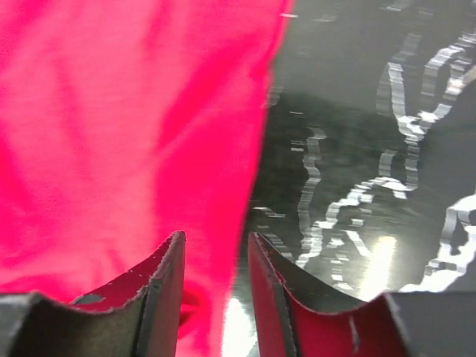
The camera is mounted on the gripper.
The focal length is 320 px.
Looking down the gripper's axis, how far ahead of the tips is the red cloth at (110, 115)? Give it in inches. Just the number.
2.4

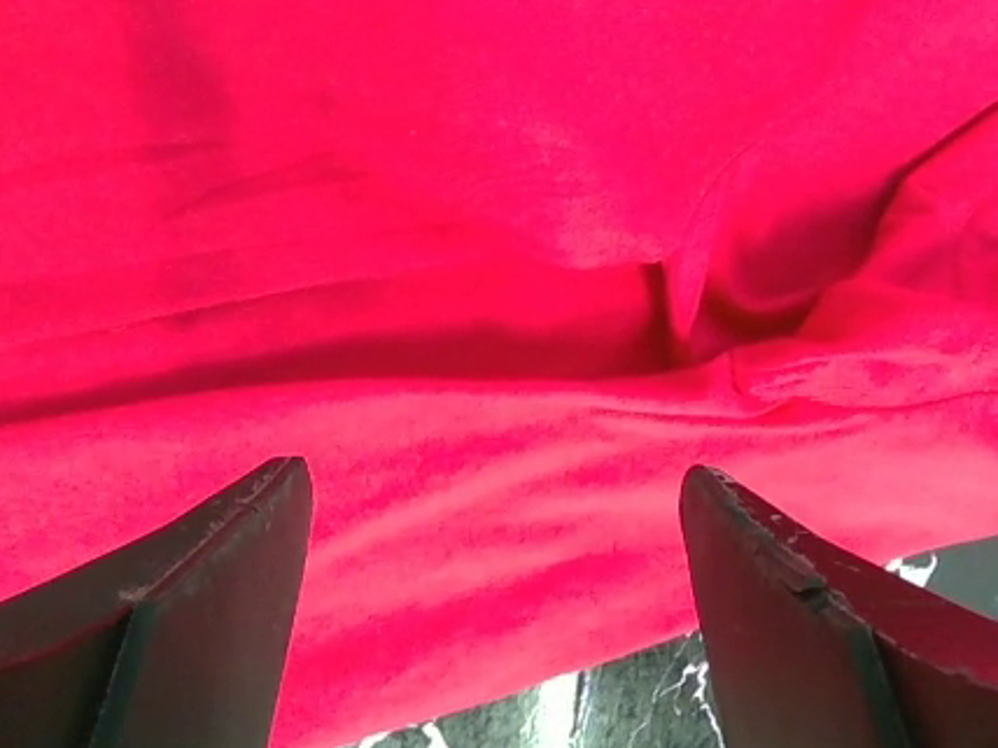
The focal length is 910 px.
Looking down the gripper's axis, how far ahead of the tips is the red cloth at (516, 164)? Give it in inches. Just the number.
2.7

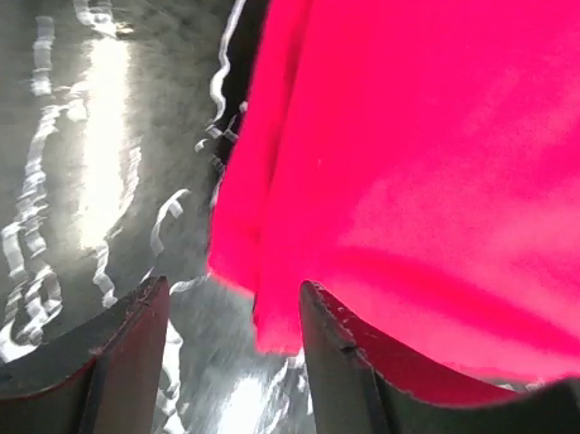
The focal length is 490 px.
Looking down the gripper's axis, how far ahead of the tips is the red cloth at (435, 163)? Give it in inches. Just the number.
1.6

